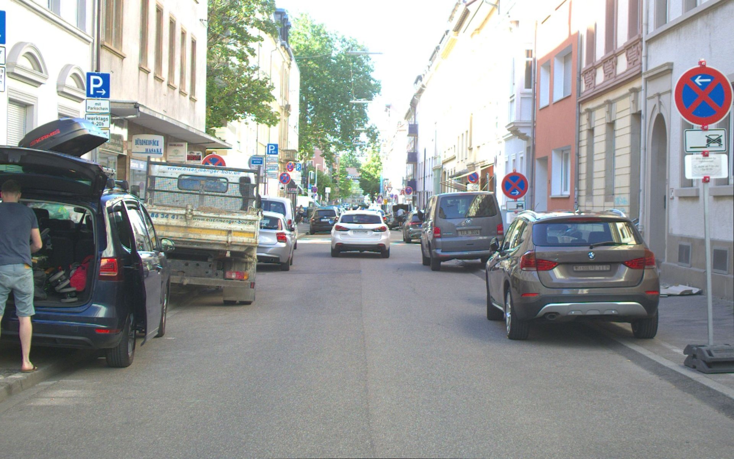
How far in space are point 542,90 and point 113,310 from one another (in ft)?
108

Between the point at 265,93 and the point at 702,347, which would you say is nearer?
the point at 702,347

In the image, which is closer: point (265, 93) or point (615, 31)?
point (615, 31)

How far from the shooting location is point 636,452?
862 centimetres

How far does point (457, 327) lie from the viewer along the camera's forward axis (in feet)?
55.8

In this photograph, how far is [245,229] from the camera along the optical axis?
19201mm

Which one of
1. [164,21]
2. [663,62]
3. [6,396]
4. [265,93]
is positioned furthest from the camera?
[265,93]

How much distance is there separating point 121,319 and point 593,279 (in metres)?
5.77

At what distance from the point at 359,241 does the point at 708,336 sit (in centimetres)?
2377

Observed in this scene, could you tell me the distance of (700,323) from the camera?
17799 millimetres

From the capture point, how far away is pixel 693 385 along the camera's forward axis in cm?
1204

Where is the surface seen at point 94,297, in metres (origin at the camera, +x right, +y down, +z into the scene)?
(-2.51, 0.67, 12.17)

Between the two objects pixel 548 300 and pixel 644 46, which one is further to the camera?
pixel 644 46

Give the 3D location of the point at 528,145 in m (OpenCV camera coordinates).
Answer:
(6.08, -2.91, 48.75)

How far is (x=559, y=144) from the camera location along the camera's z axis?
1558 inches

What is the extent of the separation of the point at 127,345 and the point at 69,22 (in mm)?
15201

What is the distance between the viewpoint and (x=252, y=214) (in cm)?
2315

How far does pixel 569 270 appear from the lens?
15.0 meters

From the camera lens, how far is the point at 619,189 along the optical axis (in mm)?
31196

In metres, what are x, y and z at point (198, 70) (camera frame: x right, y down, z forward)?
(-5.67, -5.24, 44.82)

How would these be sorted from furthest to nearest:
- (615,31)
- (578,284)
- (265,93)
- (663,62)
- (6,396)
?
(265,93), (615,31), (663,62), (578,284), (6,396)

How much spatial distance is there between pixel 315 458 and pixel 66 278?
5156mm

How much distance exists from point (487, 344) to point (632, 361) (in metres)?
1.79
